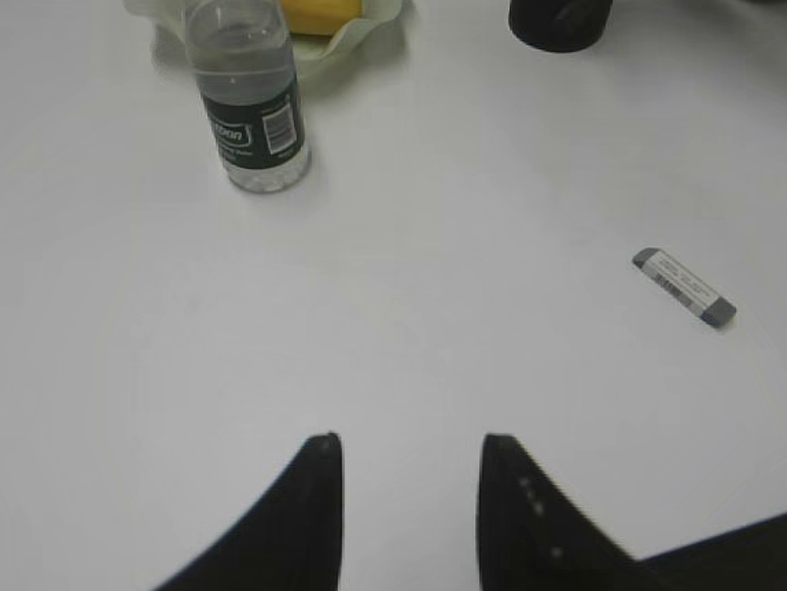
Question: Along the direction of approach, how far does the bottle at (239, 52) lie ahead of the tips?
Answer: Approximately 29.6 centimeters.

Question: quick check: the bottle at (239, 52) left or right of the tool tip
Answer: Left.

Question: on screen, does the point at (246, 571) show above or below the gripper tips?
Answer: Below.

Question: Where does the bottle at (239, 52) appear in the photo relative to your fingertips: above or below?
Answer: Above.

